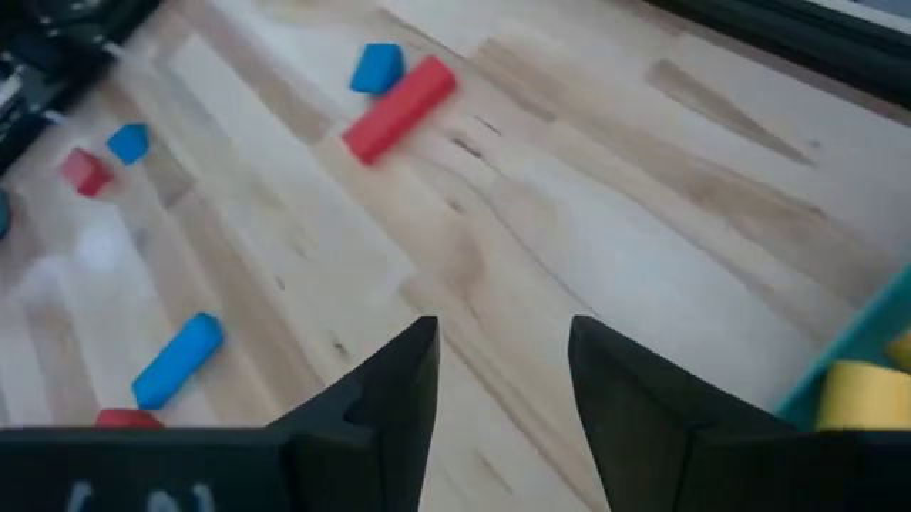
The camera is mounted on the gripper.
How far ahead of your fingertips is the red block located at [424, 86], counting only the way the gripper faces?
25.5 centimetres.
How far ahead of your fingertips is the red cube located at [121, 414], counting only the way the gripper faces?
16.5 centimetres.
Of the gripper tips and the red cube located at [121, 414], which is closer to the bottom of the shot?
The red cube located at [121, 414].
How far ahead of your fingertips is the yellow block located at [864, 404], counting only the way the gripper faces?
4.3 centimetres.
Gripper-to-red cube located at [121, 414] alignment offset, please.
Left: 25.0 centimetres; down: 15.8 centimetres.
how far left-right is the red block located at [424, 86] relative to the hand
Left: 3.8 centimetres.
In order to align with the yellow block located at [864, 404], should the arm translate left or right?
Right.
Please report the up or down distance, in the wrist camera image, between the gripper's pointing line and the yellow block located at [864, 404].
Down: 5.3 centimetres.
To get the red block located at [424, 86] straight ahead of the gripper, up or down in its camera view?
Up.
